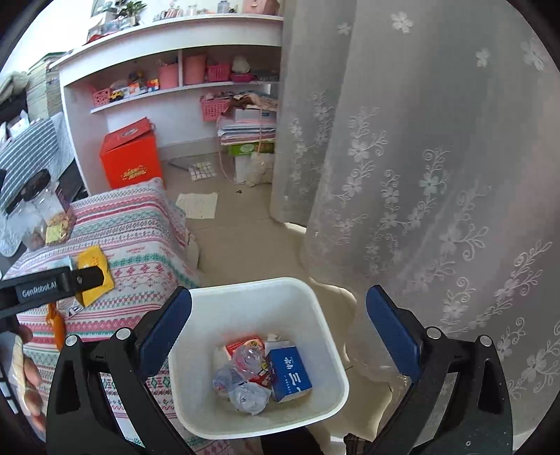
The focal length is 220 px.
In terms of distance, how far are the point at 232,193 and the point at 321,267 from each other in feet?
1.832

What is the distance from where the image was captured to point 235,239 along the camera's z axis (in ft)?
2.403

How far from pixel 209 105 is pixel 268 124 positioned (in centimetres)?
34.2

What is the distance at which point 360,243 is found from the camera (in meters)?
0.457

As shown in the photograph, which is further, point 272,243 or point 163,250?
point 272,243

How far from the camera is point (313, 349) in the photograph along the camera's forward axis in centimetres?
30.8

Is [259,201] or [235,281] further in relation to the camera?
[259,201]

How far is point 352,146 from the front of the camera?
33.6cm

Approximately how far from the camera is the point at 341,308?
0.578m

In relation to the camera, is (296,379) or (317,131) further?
(317,131)

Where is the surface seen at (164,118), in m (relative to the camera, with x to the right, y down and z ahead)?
(-0.639, -0.609, 0.957)

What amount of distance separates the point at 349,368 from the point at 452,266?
41.8cm

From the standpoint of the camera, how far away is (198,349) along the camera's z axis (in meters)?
0.339

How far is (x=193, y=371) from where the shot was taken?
11.19 inches

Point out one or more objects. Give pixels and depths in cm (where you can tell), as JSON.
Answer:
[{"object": "blue box", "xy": [290, 372], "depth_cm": 33.9}, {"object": "crushed clear bottle", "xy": [246, 358]}]

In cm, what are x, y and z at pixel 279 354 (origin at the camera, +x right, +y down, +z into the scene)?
(-0.2, 24.5, 37.2)

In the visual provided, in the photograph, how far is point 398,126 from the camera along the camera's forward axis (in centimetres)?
27.8

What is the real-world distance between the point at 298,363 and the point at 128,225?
439 mm
